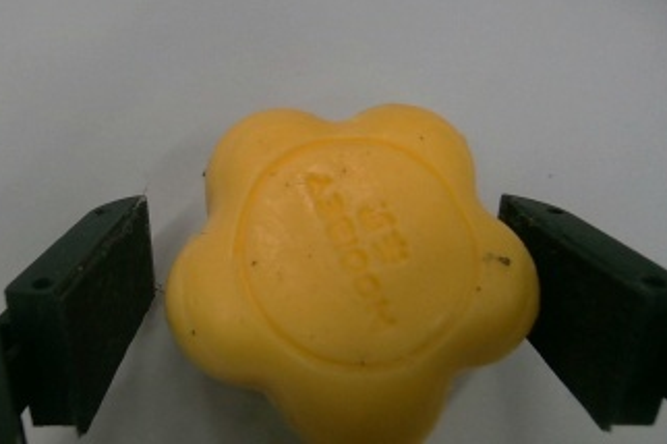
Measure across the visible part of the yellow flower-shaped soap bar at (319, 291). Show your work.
True size ≈ 5.8 cm
Endpoints: (230, 381), (465, 145)
Apparent size = √((465 − 230)² + (381 − 145)²) = 333 px
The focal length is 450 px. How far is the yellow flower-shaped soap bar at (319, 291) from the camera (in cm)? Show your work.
Depth = focal length × true size ÷ apparent size = 450 × 5.8 ÷ 333 = 7.8 cm
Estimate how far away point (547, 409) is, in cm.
9.7
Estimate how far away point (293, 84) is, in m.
0.124
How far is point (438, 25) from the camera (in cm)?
13.1
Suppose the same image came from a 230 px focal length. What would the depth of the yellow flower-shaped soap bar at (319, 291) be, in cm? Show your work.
Depth = focal length × true size ÷ apparent size = 230 × 5.8 ÷ 333 = 4.0 cm
